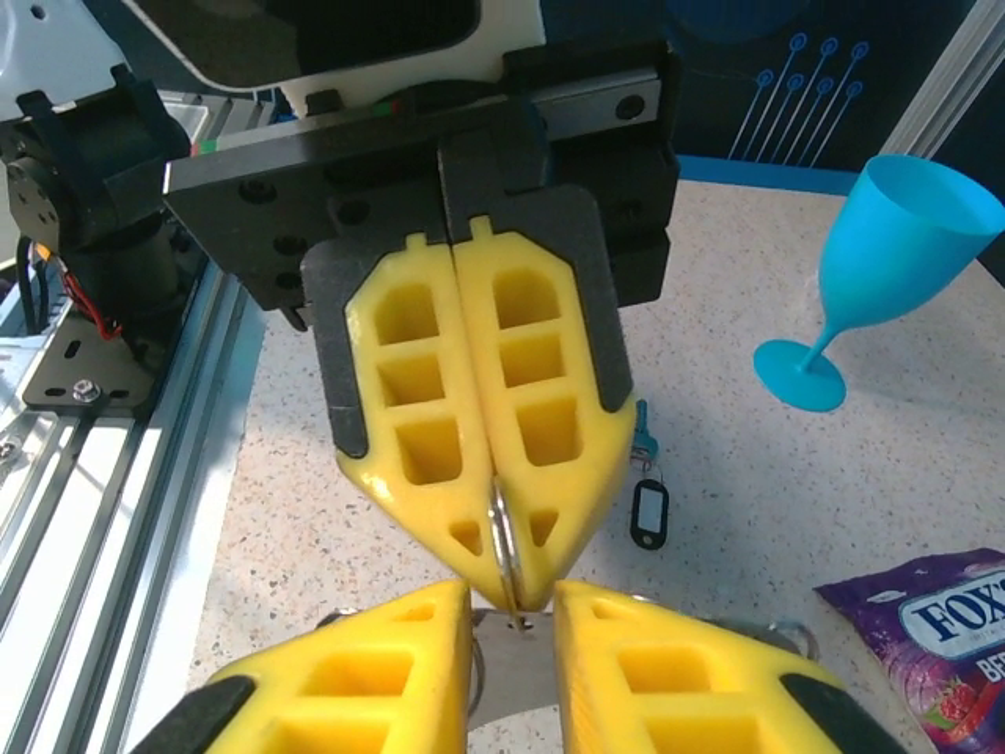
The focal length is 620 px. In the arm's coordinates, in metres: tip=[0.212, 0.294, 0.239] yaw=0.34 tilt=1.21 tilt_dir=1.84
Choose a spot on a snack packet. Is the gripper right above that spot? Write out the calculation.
Snack packet: at (930, 616)
Going straight down, the gripper lands at: (510, 619)
Error right in the image ~ 0.269 m
Error up in the image ~ 0.095 m
Image right, in the arm's axes = (cos(yaw), sin(yaw)) = (cos(0.34), sin(0.34)) = (0.943, 0.333)
Image up, in the arm's axes = (-sin(yaw), cos(yaw)) = (-0.333, 0.943)
Move = error right * image right + error up * image up = 0.269 * (0.943, 0.333) + 0.095 * (-0.333, 0.943) = (0.222, 0.179) m
New position = tip + move = (0.212, 0.294) + (0.222, 0.179) = (0.434, 0.473) m
Length of the move = sqrt(0.222**2 + 0.179**2) = 0.285 m
Lined up (within 0.02 m)? 0.285 >= 0.02, so no
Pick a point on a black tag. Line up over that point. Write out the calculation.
Black tag: at (650, 506)
Going straight down, the gripper lands at: (510, 619)
Error right in the image ~ 0.127 m
Error up in the image ~ 0.165 m
Image right, in the arm's axes = (cos(yaw), sin(yaw)) = (cos(0.34), sin(0.34)) = (0.943, 0.333)
Image up, in the arm's axes = (-sin(yaw), cos(yaw)) = (-0.333, 0.943)
Move = error right * image right + error up * image up = 0.127 * (0.943, 0.333) + 0.165 * (-0.333, 0.943) = (0.065, 0.198) m
New position = tip + move = (0.212, 0.294) + (0.065, 0.198) = (0.277, 0.492) m
Length of the move = sqrt(0.065**2 + 0.198**2) = 0.208 m
Already lined up (within 0.02 m)? 0.208 >= 0.02, so no
